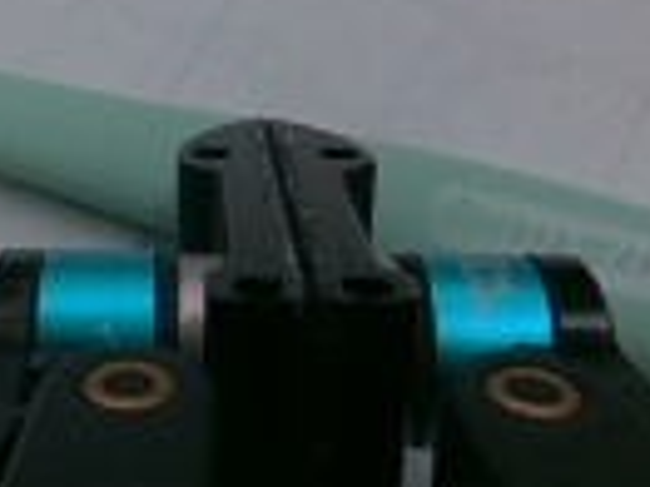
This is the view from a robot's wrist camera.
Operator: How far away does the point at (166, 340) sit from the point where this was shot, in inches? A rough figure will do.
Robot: Approximately 3 inches.
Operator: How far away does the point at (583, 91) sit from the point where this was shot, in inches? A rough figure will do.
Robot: Approximately 5 inches.
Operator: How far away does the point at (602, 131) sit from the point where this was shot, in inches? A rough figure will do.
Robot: Approximately 5 inches.
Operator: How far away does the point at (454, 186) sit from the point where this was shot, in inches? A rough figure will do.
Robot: Approximately 4 inches.
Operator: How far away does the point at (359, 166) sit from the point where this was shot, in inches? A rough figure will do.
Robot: Approximately 4 inches.
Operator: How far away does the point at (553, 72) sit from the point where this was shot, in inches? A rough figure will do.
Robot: Approximately 5 inches.
